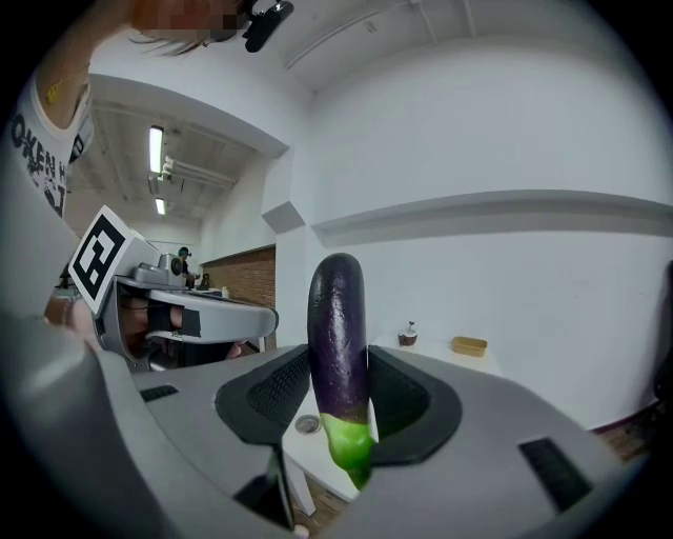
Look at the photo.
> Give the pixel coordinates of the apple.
no apple in view
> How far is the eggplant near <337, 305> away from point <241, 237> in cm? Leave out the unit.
260.6
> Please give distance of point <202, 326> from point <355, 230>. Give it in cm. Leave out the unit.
111.3
